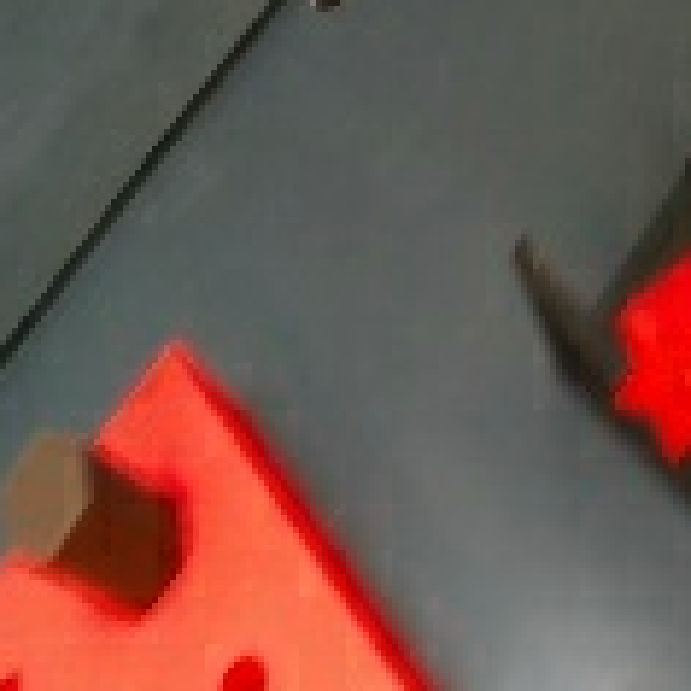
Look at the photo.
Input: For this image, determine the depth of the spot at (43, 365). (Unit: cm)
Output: 44.3 cm
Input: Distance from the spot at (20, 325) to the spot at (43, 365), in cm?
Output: 2.0 cm
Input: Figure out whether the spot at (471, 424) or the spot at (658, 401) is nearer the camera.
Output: the spot at (658, 401)
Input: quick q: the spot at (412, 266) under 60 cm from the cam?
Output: yes
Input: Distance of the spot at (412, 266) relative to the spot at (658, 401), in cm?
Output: 14.9 cm
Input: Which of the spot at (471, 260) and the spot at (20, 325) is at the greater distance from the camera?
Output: the spot at (20, 325)
